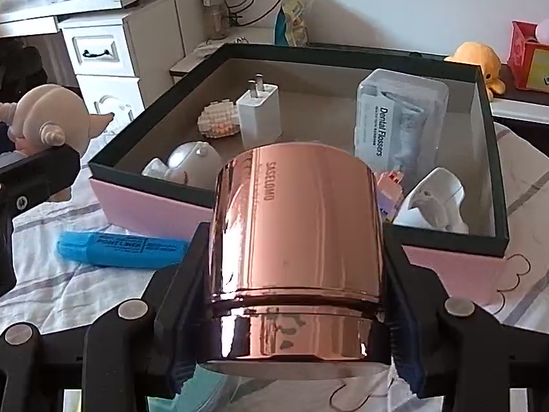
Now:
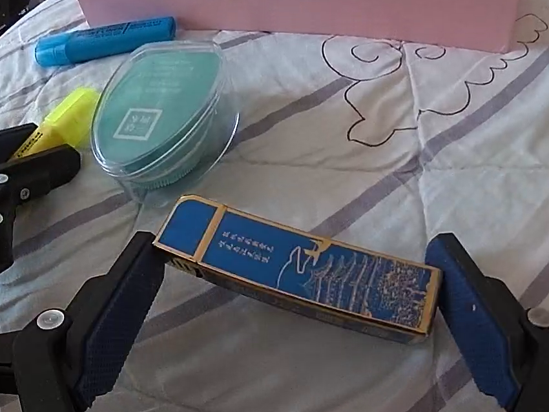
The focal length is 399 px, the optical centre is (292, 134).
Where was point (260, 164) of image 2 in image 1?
out of view
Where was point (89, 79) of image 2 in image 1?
[110, 292]
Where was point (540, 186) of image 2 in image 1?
out of view
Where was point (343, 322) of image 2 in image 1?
out of view
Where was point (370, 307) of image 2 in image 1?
out of view
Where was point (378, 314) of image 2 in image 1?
out of view
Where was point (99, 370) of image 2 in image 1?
on the gripper
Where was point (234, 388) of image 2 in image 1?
out of view
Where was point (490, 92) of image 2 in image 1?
hidden
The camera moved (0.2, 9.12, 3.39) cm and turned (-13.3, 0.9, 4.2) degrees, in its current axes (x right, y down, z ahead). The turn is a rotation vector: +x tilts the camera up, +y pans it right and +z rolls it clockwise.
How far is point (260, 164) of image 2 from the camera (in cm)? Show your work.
In image 1: out of view, so can't triangulate
Depth ≈ 15.8 cm
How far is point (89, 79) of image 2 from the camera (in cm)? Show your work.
In image 1: (110, 292)
Lens distortion: too large to triangulate
Depth ≈ 21.5 cm
